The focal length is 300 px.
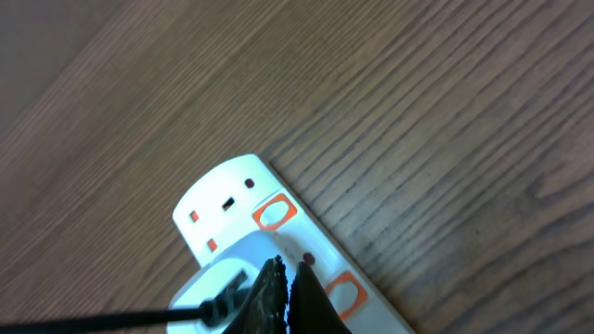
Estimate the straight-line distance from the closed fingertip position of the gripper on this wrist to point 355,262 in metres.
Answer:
0.082

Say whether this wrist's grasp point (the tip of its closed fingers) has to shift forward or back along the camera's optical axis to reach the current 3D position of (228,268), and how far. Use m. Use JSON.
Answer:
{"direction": "forward", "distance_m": 0.032}

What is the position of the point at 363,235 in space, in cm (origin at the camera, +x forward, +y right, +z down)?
(16.9, 3.9, 3.9)

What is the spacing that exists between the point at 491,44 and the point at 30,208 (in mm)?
395

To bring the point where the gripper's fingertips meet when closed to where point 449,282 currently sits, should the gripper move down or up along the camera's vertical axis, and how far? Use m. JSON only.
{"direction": "down", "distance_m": 0.023}

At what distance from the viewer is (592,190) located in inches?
5.40

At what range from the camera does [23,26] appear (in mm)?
326

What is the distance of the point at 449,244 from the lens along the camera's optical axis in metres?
0.152

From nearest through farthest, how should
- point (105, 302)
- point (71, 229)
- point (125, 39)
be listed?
point (105, 302) < point (71, 229) < point (125, 39)

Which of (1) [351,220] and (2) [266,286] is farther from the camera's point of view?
(1) [351,220]

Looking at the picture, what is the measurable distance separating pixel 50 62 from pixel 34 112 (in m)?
0.057

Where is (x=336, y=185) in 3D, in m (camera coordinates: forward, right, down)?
(0.183, 0.025, 0.012)

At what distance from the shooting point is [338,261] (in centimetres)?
15.0

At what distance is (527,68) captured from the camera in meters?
0.161

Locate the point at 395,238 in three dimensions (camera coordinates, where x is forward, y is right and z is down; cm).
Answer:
(16.2, 5.5, 4.0)

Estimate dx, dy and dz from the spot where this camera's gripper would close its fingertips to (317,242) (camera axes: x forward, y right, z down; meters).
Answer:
(0.061, 0.012, 0.005)

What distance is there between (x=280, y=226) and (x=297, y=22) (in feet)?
0.517

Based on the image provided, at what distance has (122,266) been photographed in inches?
8.82

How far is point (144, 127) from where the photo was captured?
256 mm

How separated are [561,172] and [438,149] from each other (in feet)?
0.181

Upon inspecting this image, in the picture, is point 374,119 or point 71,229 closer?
point 374,119

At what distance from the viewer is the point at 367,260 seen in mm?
165

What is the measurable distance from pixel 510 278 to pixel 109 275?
0.844ft

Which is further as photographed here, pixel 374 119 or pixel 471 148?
pixel 374 119

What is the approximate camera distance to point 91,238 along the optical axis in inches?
9.57

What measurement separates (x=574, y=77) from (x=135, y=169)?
29.3 centimetres

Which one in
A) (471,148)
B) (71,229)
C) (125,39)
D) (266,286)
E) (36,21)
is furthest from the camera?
(36,21)
